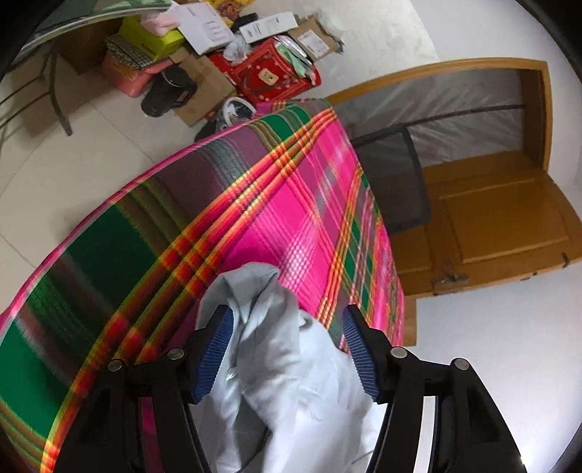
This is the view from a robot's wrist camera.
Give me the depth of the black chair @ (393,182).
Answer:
29.7 inches.
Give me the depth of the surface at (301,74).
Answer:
26.0 inches.
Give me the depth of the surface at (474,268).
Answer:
30.4 inches.
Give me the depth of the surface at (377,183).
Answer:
30.4 inches.
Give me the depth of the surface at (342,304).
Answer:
10.4 inches.
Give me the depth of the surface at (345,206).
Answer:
13.2 inches.
